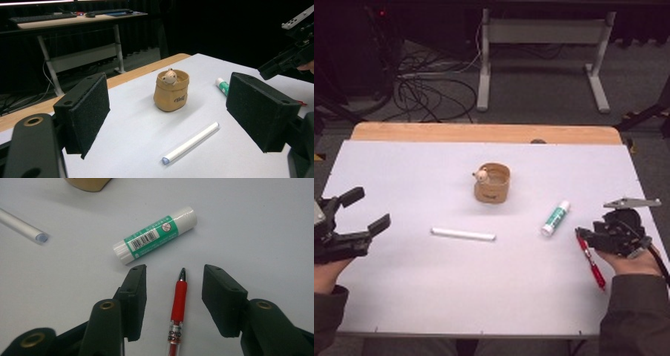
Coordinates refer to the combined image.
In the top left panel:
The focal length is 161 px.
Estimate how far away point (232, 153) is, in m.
0.284
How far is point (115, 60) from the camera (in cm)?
247.4
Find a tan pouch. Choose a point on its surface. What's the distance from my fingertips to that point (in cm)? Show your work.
Where the fingertips would meet: pixel (163, 82), depth ≈ 10.8 cm
Tan pouch: pixel (172, 95), depth ≈ 36.1 cm
Forward = object depth - fingertip depth = 36.1 - 10.8 = 25.3 cm
Right of the fingertips ≈ 3.0 cm
Down from the fingertips ≈ 1.8 cm
Total distance = sqrt(forward^2 + right^2 + down^2) = sqrt(25.3^2 + 3.0^2 + 1.8^2) = 25.5 cm
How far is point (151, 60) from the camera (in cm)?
241.7
